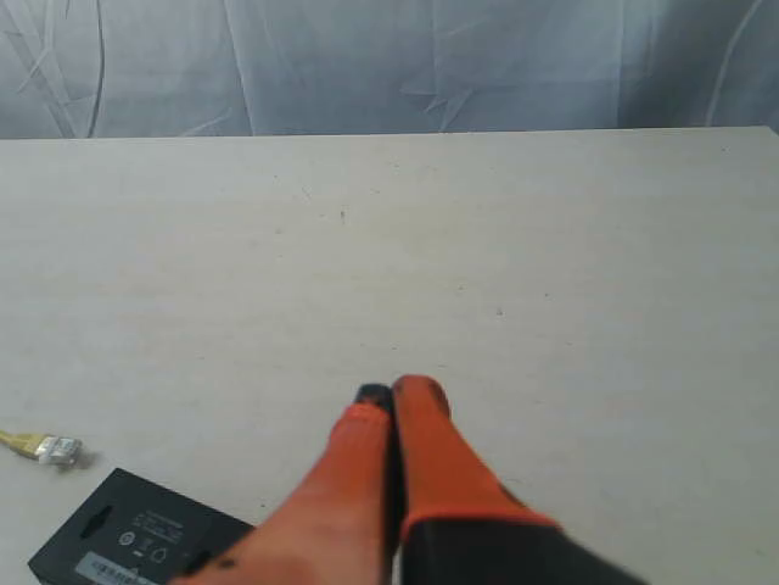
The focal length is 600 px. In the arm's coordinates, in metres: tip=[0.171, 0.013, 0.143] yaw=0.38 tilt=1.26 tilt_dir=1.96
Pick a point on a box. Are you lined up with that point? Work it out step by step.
Box: at (128, 536)
Where the gripper would land if it went straight down: below the image
Gap right in the image ≈ -0.115 m
Gap up in the image ≈ 0.064 m
Image right, in the arm's axes = (cos(yaw), sin(yaw)) = (cos(0.38), sin(0.38)) = (0.929, 0.371)
Image up, in the arm's axes = (-sin(yaw), cos(yaw)) = (-0.371, 0.929)
Move = gap right × image right + gap up × image up = -0.115 × (0.929, 0.371) + 0.064 × (-0.371, 0.929) = (-0.131, 0.017) m
New position = tip + move = (0.171, 0.013) + (-0.131, 0.017) = (0.040, 0.030) m
Length of the move = √((-0.131)² + 0.017²) = 0.132 m
Lined up (within 0.02 m)? 0.132 ≥ 0.02, so no
